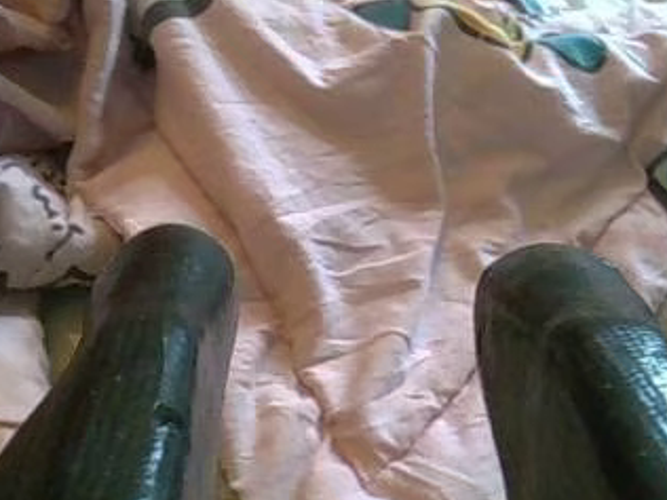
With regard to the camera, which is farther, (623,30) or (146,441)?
(623,30)

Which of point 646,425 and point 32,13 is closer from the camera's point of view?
point 646,425

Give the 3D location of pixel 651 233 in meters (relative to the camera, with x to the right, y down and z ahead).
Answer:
(0.142, -0.007, 0.390)

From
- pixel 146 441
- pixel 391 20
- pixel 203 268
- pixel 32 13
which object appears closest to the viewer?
pixel 146 441

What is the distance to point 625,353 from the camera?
0.07 meters

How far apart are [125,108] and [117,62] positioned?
0.02 meters

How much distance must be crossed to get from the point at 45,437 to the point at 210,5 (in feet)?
1.03

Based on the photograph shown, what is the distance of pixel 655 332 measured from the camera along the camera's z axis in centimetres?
7.5

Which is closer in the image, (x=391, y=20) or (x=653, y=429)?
(x=653, y=429)

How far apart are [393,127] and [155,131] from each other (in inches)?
3.92

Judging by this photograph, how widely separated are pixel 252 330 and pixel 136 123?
0.10 meters

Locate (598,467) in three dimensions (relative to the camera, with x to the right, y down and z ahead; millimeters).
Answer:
(20, 17, 67)

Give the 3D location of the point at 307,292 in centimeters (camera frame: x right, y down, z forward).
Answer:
(-1.1, 1.6, 31.7)

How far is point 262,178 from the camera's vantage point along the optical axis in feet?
1.08

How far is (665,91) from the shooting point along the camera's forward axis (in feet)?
1.33

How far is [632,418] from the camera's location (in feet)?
0.21

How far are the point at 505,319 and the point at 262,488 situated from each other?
201 millimetres

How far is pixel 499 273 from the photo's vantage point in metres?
0.10

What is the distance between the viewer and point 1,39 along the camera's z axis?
1.018ft

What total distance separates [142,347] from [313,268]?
0.817 feet

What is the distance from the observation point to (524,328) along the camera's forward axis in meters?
0.08

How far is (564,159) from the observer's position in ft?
1.26

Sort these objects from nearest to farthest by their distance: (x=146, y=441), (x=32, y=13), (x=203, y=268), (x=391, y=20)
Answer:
(x=146, y=441)
(x=203, y=268)
(x=32, y=13)
(x=391, y=20)
